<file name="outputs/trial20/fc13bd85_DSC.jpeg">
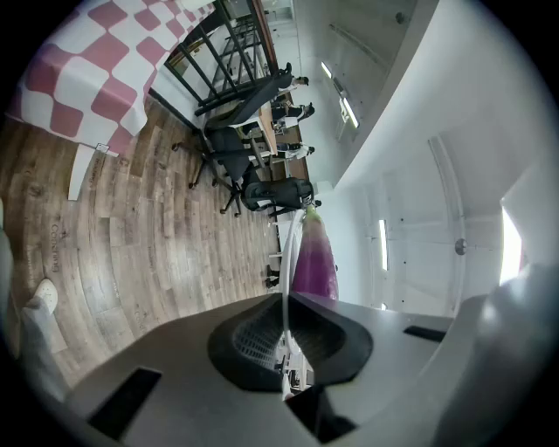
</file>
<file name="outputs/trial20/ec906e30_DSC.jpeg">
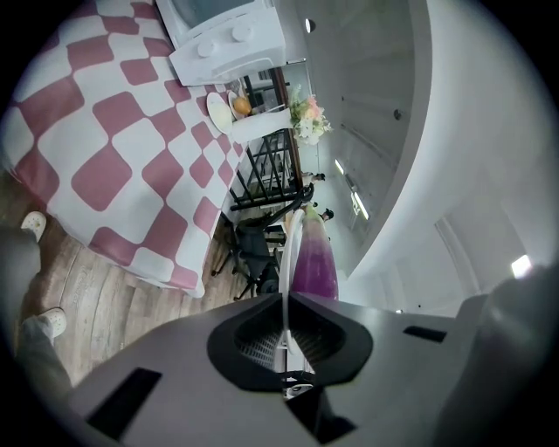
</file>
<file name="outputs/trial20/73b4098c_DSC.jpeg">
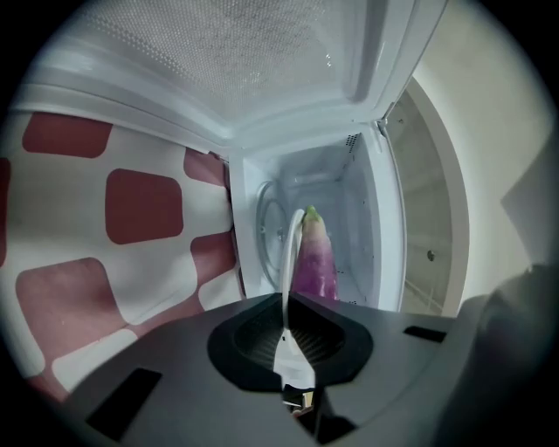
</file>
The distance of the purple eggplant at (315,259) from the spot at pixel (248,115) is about 17.1 centimeters.
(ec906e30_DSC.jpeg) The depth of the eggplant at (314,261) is 12.6 centimeters.
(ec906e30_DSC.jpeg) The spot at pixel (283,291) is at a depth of 10.6 centimeters.
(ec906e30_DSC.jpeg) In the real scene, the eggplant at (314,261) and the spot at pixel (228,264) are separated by 151.3 centimeters, point to point.
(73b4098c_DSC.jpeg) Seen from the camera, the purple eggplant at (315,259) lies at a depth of 12.9 centimeters.
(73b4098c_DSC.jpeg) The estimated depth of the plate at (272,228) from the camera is 27.3 centimeters.
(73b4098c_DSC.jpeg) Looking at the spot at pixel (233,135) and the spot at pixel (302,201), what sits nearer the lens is the spot at pixel (233,135).
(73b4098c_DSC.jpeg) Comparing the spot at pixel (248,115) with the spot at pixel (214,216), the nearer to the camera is the spot at pixel (248,115).
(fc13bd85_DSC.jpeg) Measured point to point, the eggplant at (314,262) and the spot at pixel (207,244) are 129.5 centimeters apart.
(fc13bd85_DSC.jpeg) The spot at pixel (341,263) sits 368.1 centimeters from the camera.
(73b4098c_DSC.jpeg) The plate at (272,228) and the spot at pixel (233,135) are 18.4 centimeters apart.
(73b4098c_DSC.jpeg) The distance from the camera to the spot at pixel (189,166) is 14.5 centimeters.
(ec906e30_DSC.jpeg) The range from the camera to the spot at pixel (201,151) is 27.9 centimeters.
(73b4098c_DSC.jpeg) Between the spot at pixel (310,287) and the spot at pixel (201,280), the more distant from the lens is the spot at pixel (201,280).
